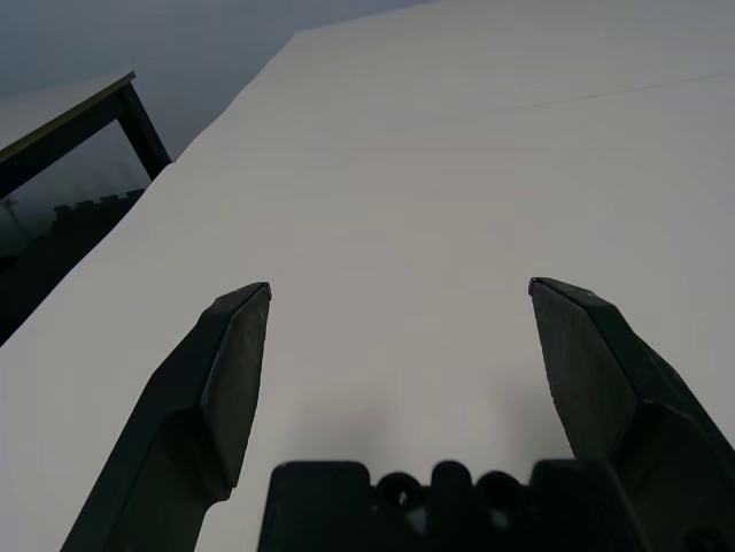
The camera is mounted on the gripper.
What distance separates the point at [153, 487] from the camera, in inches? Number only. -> 2.8
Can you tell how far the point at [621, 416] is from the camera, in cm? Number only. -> 8.0
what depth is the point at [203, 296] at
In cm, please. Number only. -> 27.3
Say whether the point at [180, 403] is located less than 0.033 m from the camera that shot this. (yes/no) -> no
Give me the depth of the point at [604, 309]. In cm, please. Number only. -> 9.7
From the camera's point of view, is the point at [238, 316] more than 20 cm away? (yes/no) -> no
